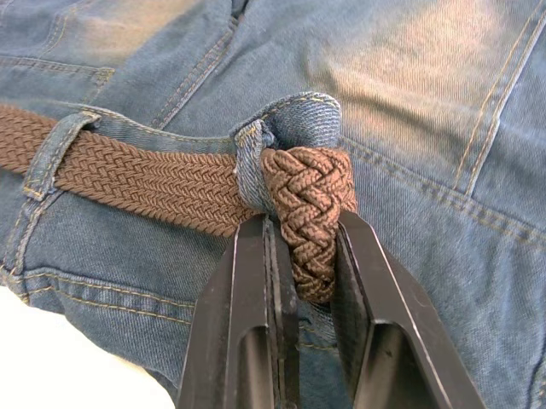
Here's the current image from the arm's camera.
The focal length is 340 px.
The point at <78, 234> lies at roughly 12.9 centimeters from the camera.
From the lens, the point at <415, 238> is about 13.1 centimeters away.
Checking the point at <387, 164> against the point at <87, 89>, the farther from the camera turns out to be the point at <87, 89>.
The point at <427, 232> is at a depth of 13.2 centimeters.
